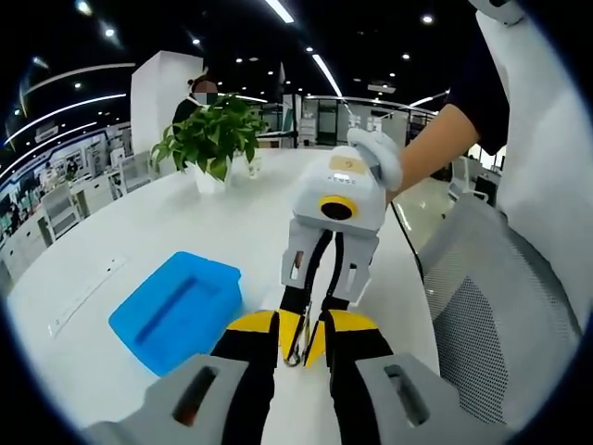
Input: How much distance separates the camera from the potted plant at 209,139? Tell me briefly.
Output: Depth: 494 mm.
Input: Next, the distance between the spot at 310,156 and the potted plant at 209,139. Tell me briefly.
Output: Straight line: 893 mm.
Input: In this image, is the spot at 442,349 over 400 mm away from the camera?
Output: no
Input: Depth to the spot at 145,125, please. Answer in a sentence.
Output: I'd estimate 2148 mm.
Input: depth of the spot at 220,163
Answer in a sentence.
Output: It's 535 mm away.
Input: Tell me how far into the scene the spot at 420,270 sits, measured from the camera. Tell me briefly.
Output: 303 mm from the camera.
